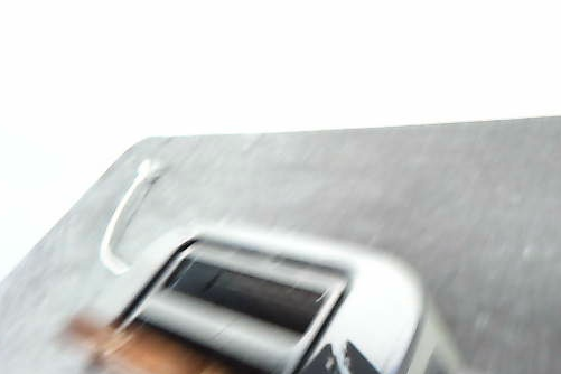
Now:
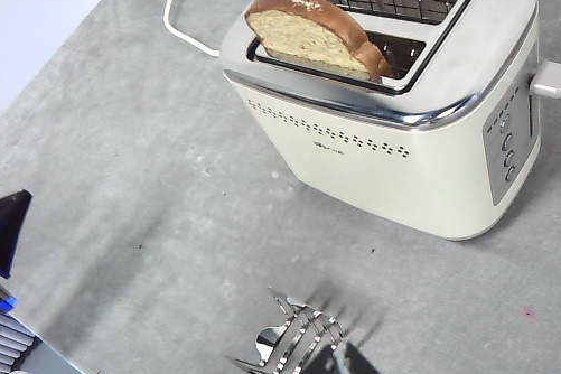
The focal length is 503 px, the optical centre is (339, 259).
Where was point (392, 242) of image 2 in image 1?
out of view
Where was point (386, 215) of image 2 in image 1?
out of view
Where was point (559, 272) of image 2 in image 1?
out of view
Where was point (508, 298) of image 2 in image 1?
out of view
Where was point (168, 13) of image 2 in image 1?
[109, 241]
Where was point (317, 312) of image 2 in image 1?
out of view
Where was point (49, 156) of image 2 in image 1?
out of view
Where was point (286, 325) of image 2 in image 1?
out of view
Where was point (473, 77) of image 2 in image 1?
out of view
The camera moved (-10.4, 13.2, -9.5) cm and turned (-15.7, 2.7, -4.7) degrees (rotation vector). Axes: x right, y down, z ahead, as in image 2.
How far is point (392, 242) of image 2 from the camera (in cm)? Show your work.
Match in image 1: out of view, so can't triangulate
Depth by eye ≈ 50.0 cm
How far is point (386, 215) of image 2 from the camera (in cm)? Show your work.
Match in image 1: out of view, so can't triangulate
Depth by eye ≈ 48.6 cm
